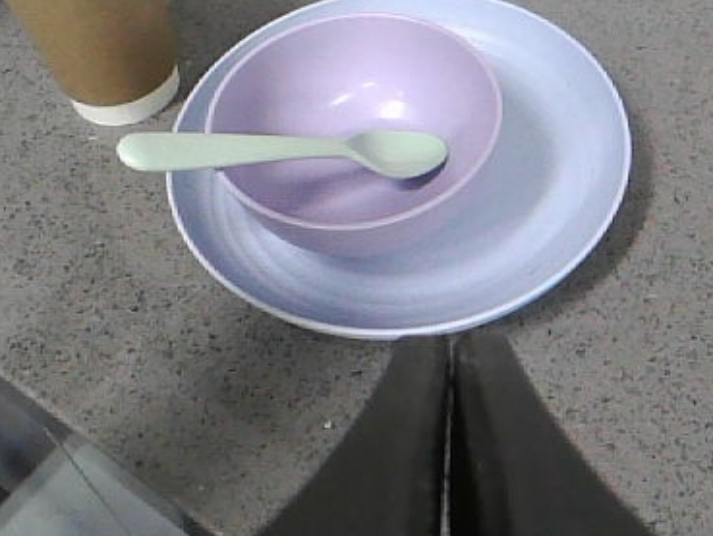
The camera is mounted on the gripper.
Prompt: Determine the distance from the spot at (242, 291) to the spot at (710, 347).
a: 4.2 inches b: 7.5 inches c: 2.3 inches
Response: b

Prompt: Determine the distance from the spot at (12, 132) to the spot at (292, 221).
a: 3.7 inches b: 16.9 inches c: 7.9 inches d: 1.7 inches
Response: c

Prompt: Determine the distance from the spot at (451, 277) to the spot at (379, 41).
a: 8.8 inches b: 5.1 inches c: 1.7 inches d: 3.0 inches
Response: b

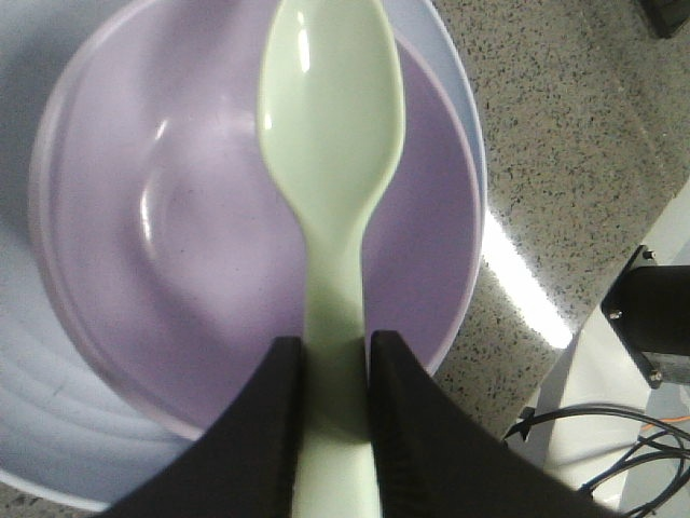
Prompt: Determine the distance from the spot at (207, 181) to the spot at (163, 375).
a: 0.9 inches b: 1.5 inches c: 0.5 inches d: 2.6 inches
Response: d

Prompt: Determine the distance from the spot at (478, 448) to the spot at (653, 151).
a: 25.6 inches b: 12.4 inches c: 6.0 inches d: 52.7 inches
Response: b

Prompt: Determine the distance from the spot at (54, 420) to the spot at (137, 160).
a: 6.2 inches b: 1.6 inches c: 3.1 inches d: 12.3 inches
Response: c

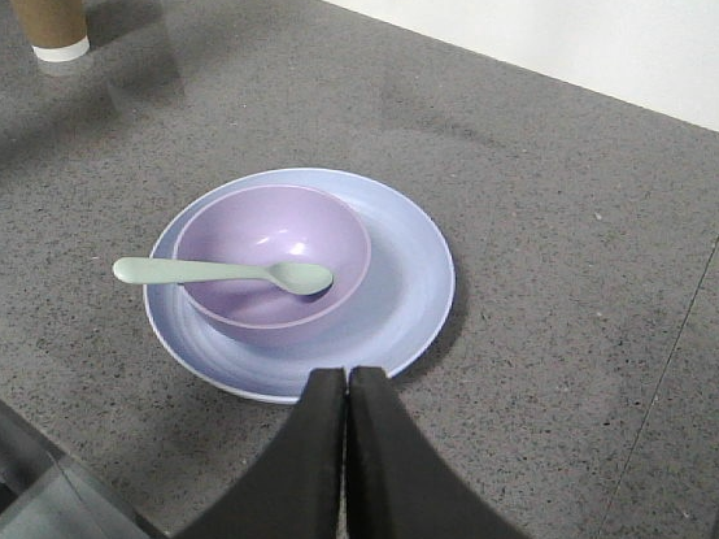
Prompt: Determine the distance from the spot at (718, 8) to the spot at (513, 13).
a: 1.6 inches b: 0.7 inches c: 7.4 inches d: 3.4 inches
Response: c

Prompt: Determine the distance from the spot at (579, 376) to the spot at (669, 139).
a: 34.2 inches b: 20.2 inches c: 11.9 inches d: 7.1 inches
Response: c

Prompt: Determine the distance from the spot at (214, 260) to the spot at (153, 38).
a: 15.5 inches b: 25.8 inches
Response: a

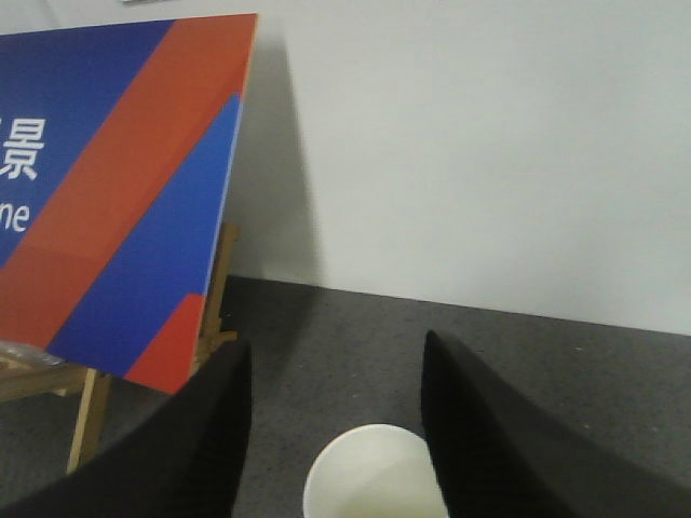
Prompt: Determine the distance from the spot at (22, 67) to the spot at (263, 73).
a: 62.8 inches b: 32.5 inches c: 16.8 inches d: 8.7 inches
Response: d

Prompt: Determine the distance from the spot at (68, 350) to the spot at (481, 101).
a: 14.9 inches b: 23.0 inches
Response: a

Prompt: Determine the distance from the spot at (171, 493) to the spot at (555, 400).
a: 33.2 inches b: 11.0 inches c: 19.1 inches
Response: c

